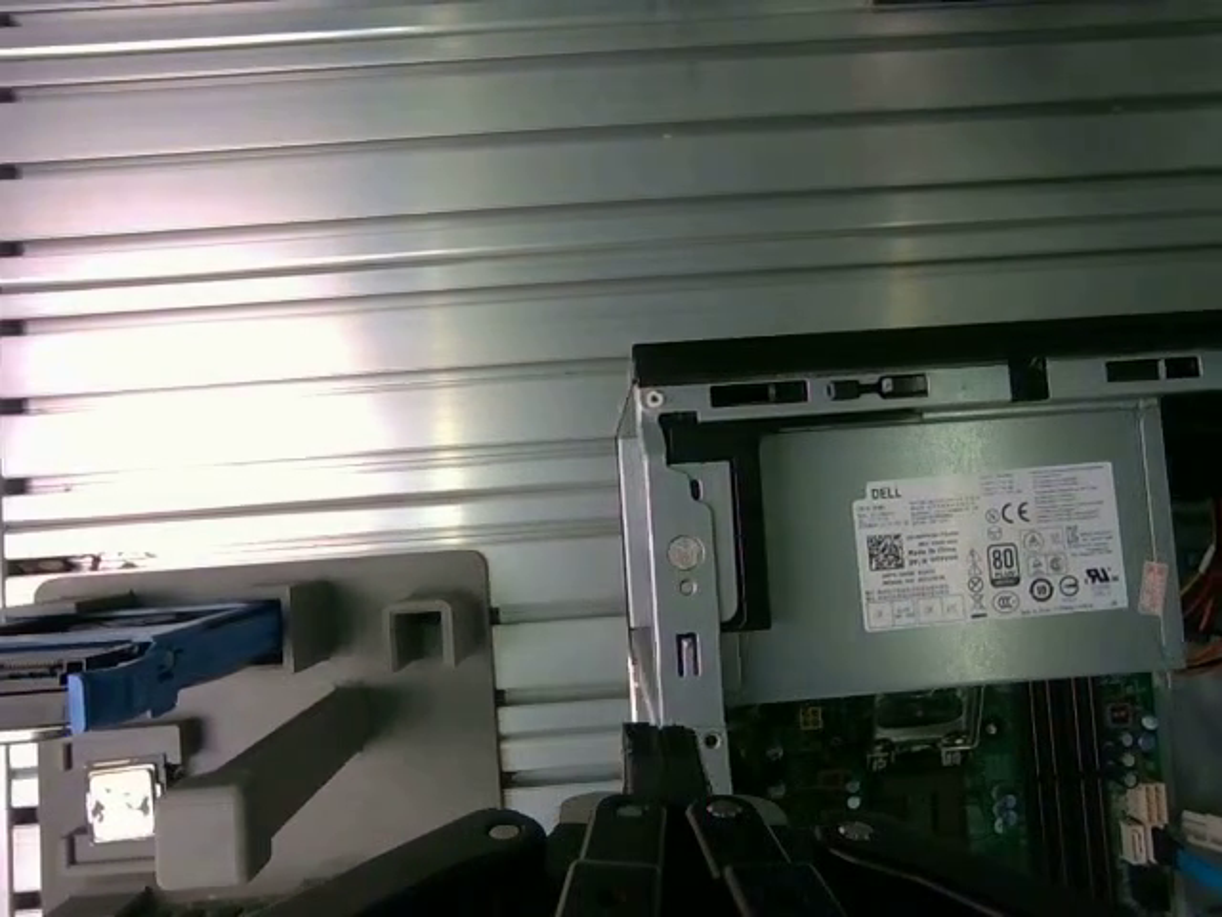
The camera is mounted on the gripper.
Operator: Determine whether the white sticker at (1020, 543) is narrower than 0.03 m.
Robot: No.
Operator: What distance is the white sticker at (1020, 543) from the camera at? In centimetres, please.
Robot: 21.6 cm.
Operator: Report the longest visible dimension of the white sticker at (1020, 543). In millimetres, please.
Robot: 78 mm.
